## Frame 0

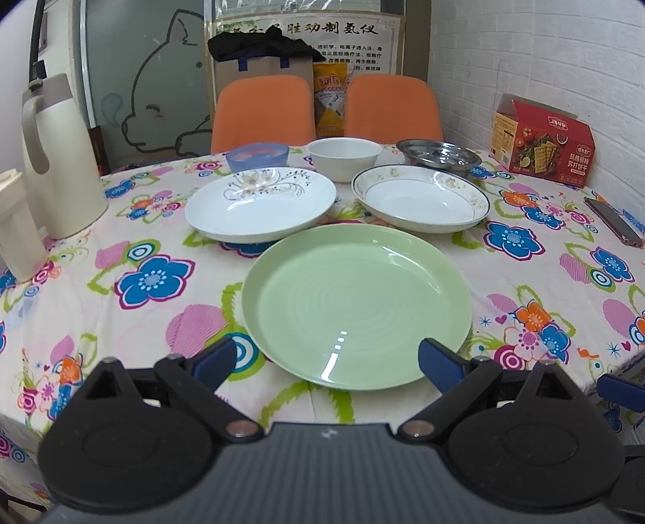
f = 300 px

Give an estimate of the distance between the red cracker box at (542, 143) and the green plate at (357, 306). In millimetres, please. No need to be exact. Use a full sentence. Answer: The distance of the red cracker box at (542, 143) from the green plate at (357, 306) is about 553 millimeters.
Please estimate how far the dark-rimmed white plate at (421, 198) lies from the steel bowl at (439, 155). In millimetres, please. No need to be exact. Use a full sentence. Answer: A string stretched from the dark-rimmed white plate at (421, 198) to the steel bowl at (439, 155) would measure 143 millimeters.
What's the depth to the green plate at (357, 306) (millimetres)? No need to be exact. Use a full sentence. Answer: The green plate at (357, 306) has a depth from the camera of 241 millimeters.
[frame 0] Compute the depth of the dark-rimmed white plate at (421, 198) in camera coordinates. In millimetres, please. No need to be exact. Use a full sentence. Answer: The dark-rimmed white plate at (421, 198) sits 399 millimeters from the camera.
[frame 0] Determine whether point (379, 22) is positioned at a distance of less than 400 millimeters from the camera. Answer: no
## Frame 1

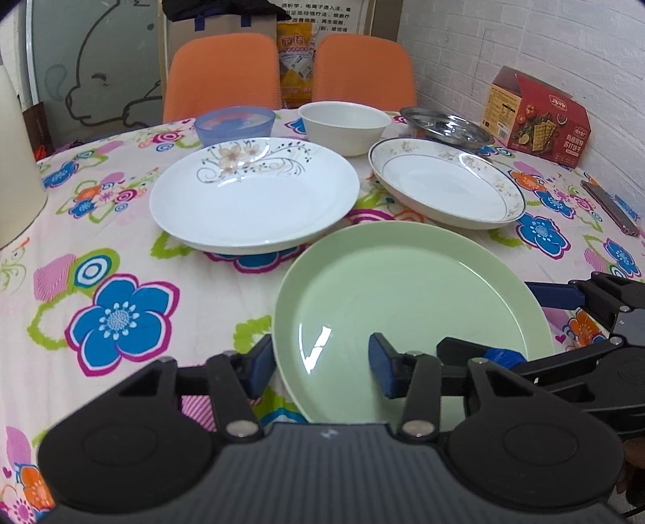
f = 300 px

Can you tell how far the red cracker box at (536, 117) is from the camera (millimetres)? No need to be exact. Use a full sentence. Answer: From where the picture was taken, the red cracker box at (536, 117) is about 429 millimeters away.
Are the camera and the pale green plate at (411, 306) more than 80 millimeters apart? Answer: yes
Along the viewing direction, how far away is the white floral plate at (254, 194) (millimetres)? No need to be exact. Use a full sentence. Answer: The distance from the camera to the white floral plate at (254, 194) comes out to 270 millimeters.
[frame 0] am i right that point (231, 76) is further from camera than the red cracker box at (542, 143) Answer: yes
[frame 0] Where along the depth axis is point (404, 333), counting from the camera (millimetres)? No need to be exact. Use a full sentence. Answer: The distance from the camera to point (404, 333) comes out to 218 millimeters.
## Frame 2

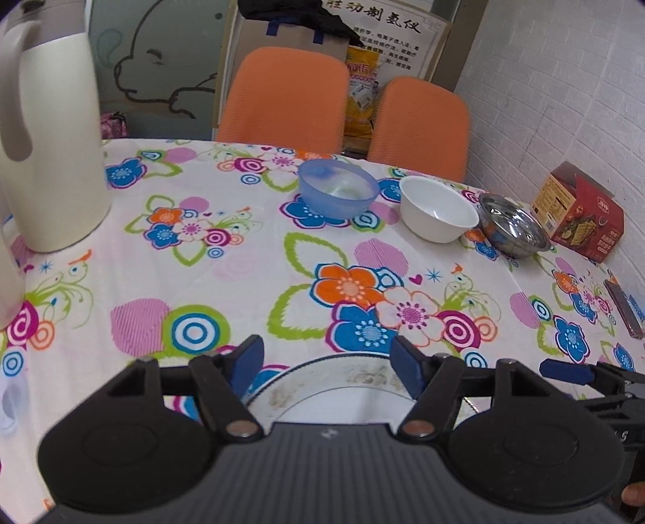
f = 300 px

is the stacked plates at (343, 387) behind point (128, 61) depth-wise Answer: no
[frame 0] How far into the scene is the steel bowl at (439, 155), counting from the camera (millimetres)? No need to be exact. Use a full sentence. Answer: Relative to the camera, the steel bowl at (439, 155) sits at a depth of 480 millimeters.
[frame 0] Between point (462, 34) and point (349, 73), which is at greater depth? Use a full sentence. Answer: Out of point (462, 34) and point (349, 73), the one further from the camera is point (349, 73).
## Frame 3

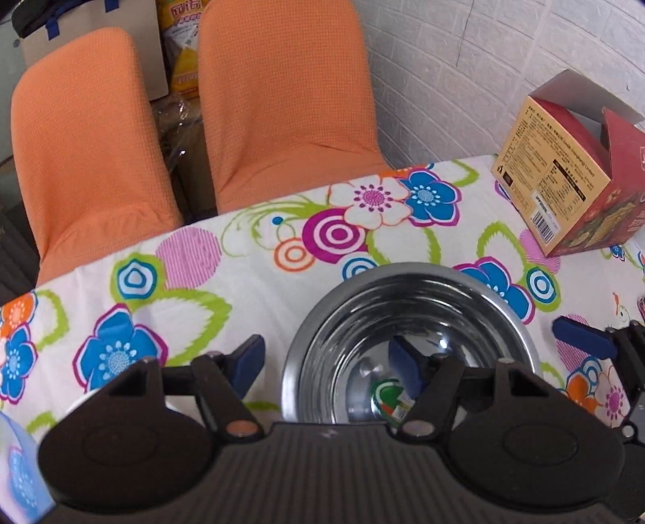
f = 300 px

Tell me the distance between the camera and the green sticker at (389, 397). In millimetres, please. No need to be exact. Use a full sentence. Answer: The camera sees the green sticker at (389, 397) at a depth of 169 millimeters.
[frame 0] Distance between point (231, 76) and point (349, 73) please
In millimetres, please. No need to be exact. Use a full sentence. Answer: The direct distance between point (231, 76) and point (349, 73) works out to 570 millimeters.
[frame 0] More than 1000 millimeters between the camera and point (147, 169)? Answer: no
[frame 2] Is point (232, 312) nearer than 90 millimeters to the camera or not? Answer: no
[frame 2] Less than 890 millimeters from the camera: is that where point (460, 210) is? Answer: yes
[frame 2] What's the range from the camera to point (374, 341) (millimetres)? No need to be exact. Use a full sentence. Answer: The z-distance from the camera to point (374, 341) is 246 millimeters.
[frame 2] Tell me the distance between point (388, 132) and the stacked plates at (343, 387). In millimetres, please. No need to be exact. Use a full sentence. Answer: Between point (388, 132) and the stacked plates at (343, 387), the distance is 874 millimeters.
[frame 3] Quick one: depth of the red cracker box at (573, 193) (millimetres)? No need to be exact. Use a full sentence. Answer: From the lens, the red cracker box at (573, 193) is about 192 millimeters away.
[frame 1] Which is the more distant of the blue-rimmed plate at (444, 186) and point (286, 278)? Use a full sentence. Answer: Of the blue-rimmed plate at (444, 186) and point (286, 278), the camera is farther from the blue-rimmed plate at (444, 186).
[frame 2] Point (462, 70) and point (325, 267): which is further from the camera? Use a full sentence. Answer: Between point (325, 267) and point (462, 70), the one that lies farther from the camera is point (462, 70).
